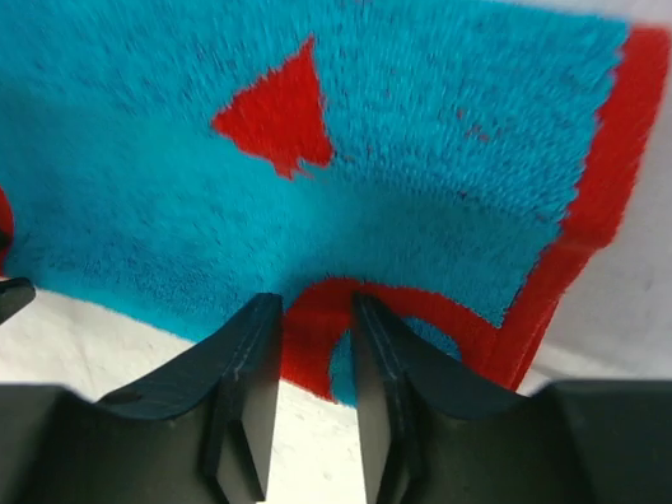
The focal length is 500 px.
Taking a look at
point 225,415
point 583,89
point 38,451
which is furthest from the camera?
point 583,89

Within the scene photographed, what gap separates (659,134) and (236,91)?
3.96 inches

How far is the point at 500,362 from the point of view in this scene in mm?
140

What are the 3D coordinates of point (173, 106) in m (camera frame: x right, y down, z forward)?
(-0.046, -0.041, 0.137)

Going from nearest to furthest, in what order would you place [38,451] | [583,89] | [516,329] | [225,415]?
[38,451], [225,415], [583,89], [516,329]

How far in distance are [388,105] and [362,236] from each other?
0.036m

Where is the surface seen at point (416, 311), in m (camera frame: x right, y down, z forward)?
(0.022, 0.016, 0.141)

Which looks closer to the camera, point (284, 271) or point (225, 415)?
point (225, 415)

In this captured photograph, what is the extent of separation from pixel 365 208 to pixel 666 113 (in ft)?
0.228

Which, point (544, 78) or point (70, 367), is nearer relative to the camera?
point (544, 78)

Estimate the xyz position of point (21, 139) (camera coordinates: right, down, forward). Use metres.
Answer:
(-0.104, -0.037, 0.159)

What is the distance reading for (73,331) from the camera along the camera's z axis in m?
0.239

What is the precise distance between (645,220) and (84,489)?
127mm

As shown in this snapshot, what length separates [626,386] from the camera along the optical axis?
3.4 cm

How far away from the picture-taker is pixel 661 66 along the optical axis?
0.332 ft

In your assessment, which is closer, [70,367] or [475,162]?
[475,162]

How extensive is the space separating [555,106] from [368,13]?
47 mm

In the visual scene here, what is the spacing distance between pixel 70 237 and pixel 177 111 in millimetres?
71

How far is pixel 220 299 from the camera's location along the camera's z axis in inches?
6.52

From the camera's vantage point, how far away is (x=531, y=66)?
4.23 inches

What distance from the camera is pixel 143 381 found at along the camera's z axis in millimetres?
80

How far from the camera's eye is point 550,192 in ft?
0.382

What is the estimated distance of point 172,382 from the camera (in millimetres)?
79
